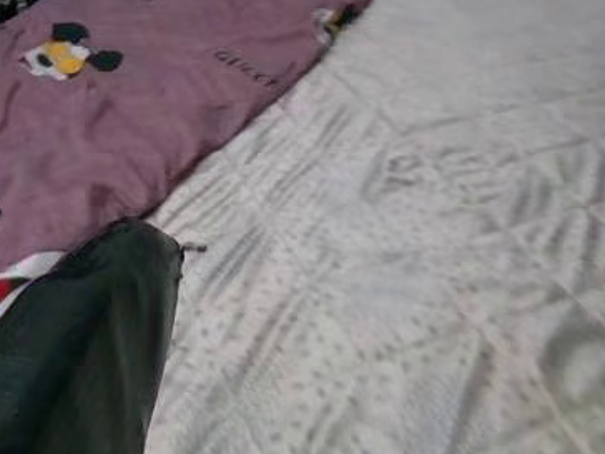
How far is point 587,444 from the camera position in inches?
17.59

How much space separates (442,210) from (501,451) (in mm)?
261

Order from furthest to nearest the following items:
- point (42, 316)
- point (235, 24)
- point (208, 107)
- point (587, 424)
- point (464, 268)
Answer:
1. point (235, 24)
2. point (208, 107)
3. point (464, 268)
4. point (587, 424)
5. point (42, 316)

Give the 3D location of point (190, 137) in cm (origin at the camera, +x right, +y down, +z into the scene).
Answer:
(-11.6, -9.3, 71.9)

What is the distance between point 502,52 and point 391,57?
155mm

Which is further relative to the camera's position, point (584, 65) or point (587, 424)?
point (584, 65)

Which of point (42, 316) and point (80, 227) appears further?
point (80, 227)

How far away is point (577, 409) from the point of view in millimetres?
468

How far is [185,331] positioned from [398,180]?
0.900 feet

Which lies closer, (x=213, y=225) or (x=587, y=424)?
(x=587, y=424)

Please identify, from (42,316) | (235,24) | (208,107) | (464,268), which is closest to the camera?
(42,316)

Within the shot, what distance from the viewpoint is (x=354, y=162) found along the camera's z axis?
0.71 metres

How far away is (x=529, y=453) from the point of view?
1.454 feet

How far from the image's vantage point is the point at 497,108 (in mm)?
796

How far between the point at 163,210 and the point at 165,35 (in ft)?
1.14

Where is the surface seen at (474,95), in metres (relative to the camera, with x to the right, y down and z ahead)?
(0.212, -0.161, 0.822)

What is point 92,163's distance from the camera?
661 millimetres

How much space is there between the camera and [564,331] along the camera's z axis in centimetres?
52.5

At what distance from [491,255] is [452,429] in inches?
7.47

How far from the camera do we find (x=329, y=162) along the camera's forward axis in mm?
713

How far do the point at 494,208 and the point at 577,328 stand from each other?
0.16 meters

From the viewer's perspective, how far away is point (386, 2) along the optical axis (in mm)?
1044

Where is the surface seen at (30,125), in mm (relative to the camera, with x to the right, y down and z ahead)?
(-284, -107, 737)
